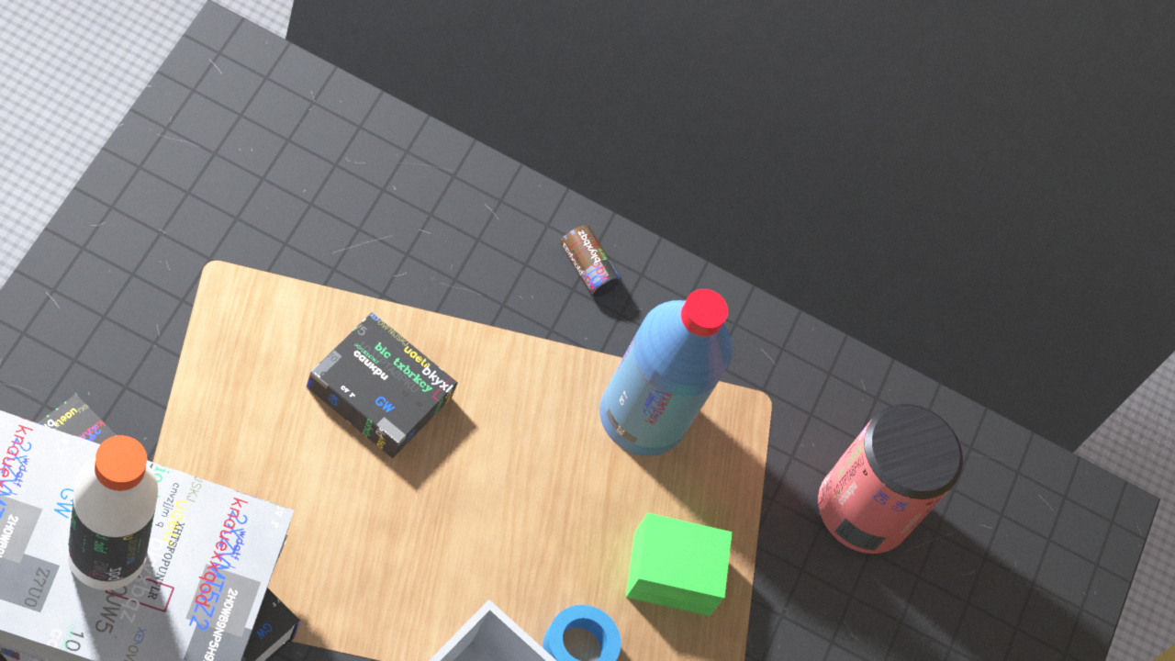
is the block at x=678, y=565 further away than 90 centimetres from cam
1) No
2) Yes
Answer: 2
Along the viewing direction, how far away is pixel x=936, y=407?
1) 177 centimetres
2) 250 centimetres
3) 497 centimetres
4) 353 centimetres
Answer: 1
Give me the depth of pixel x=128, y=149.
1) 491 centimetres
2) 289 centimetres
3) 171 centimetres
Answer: 3
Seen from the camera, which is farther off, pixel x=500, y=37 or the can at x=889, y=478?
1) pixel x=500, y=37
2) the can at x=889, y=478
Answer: 1
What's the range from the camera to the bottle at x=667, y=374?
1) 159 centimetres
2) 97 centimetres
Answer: 1
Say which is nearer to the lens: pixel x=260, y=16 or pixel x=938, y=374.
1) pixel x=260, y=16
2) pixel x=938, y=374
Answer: 2
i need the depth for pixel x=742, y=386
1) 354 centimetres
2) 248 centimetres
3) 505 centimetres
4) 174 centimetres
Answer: 4
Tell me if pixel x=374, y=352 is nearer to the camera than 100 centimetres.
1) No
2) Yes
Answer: 1
